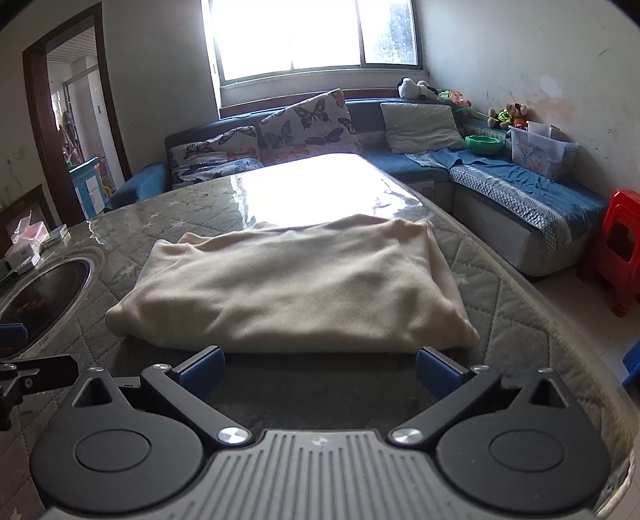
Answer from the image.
Prompt: Can you tell me whether the surface at <387, 222> or the garment located at <296, 284> is closer to the camera? Reply in plain English.
Response: Comparing the surface at <387, 222> and the garment located at <296, 284>, the smaller distance from the camera belongs to the garment located at <296, 284>.

Prompt: From where this photo was taken, how far away is the surface at <197, 63>? (Unit: centimetres) Reply in plain English.
Response: The range from the camera to the surface at <197, 63> is 155.1 cm.

Prompt: Is the surface at <306, 141> at a shallower depth than the surface at <362, 309>?
Response: no

Prompt: what is distance between the surface at <338, 122> and the garment located at <296, 284>
(Unit: centimetres) Reply in plain English.
Response: Straight-line distance, the surface at <338, 122> to the garment located at <296, 284>: 189.3 cm.

Prompt: Checking: how far is the surface at <261, 456> from my camera right now? (Unit: centimetres) Reply in plain English.
Response: Looking through the camera, the surface at <261, 456> is about 5.2 cm away.

Prompt: how far the surface at <306, 141> from the surface at <261, 456>
(Unit: centimetres) Reply in plain English.
Response: Measured point to point, the surface at <306, 141> and the surface at <261, 456> are 198.0 cm apart.

